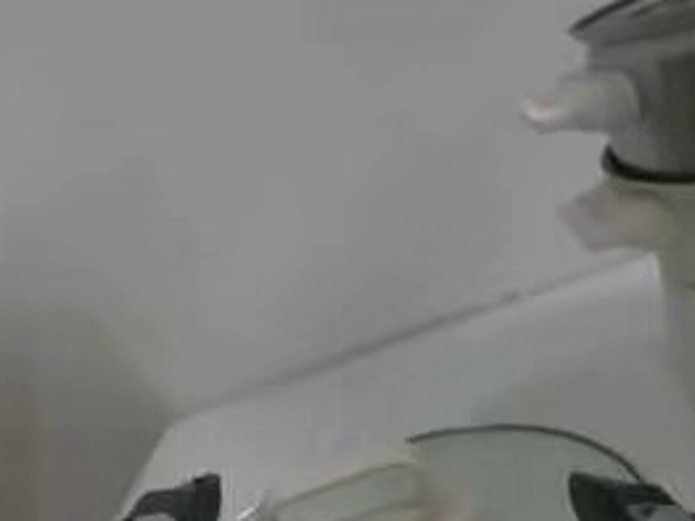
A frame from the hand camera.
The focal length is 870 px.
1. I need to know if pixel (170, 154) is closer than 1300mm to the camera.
yes
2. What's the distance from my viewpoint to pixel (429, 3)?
718mm
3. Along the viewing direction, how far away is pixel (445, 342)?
733mm
